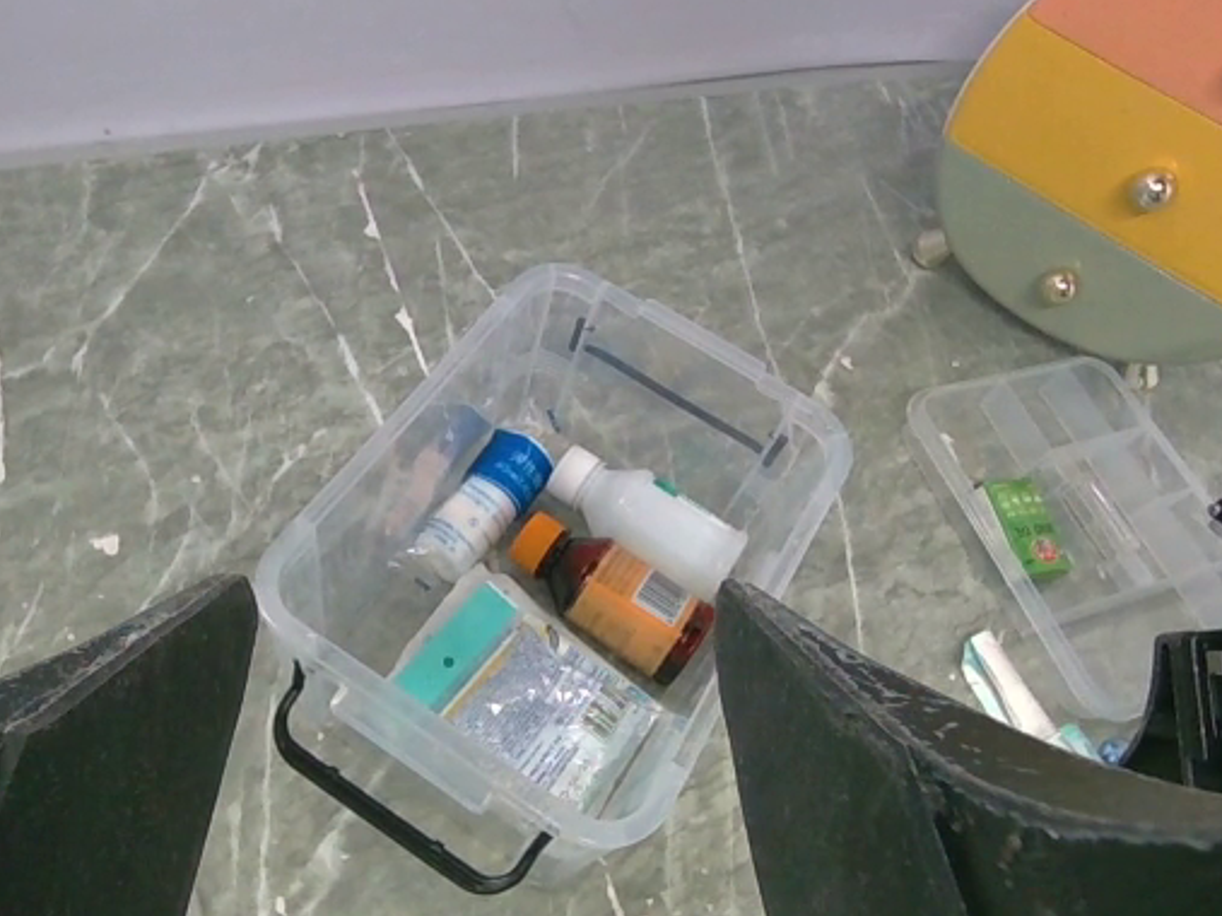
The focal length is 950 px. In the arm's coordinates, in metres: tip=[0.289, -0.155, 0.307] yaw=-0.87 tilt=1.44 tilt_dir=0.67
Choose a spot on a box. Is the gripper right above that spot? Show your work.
Box: at (594, 362)
Going straight down, the gripper lands at: (406, 908)
Gap right in the picture ≈ 0.069 m
Gap up in the picture ≈ 0.237 m
Picture right, in the arm's axes = (cos(yaw), sin(yaw)) = (cos(-0.87), sin(-0.87)) = (0.645, -0.764)
Picture up, in the arm's axes = (-sin(yaw), cos(yaw)) = (0.764, 0.645)
Move = gap right * picture right + gap up * picture up = 0.069 * (0.645, -0.764) + 0.237 * (0.764, 0.645) = (0.226, 0.100) m
Goal = tip + move = (0.289, -0.155) + (0.226, 0.100) = (0.515, -0.055) m
Length of the move = sqrt(0.226^2 + 0.100^2) = 0.247 m
Lined up (within 0.02 m)? 0.247 >= 0.02, so no
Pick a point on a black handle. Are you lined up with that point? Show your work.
Black handle: at (476, 881)
Going straight down, the gripper lands at: (406, 908)
Gap right in the picture ≈ 0.020 m
Gap up in the picture ≈ -0.001 m
Picture right, in the arm's axes = (cos(yaw), sin(yaw)) = (cos(-0.87), sin(-0.87)) = (0.645, -0.764)
Picture up, in the arm's axes = (-sin(yaw), cos(yaw)) = (0.764, 0.645)
Move = gap right * picture right + gap up * picture up = 0.020 * (0.645, -0.764) + (-0.001) * (0.764, 0.645) = (0.012, -0.016) m
Goal = tip + move = (0.289, -0.155) + (0.012, -0.016) = (0.301, -0.171) m
Length of the move = sqrt(0.012^2 + (-0.016)^2) = 0.02000 m
Lined up (within 0.02 m)? 0.02000 >= 0.02, so no
